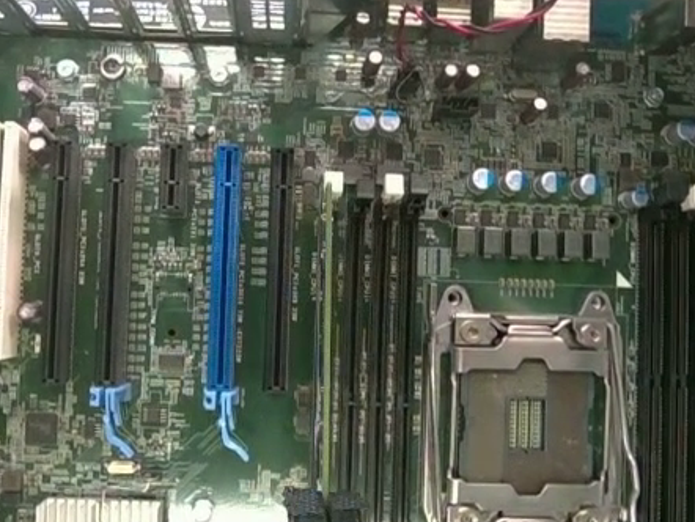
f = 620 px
1. Camera-to-point at <137, 277> range? I need it in centimeters.
22.9cm
2. In this picture, how far from the camera is the CPU socket at pixel <530, 423>? I need it in centimeters.
23.9cm
3. Estimate the camera's range to the point at <617, 412>. I need it in centimeters.
24.4cm
4. Length of the straight line joining the CPU socket at pixel <530, 423> and the point at <7, 450>? I need it in centimeters.
19.8cm
5. Distance, the motherboard at pixel <178, 341> to the ram at pixel <326, 335>? I need it in centimeters.
5.6cm
6. What distance is the motherboard at pixel <178, 341> from the camera at? I need it in centimeters.
22.9cm
7. The ram at pixel <326, 335> is how far from the camera? I need it in centimeters.
23.1cm
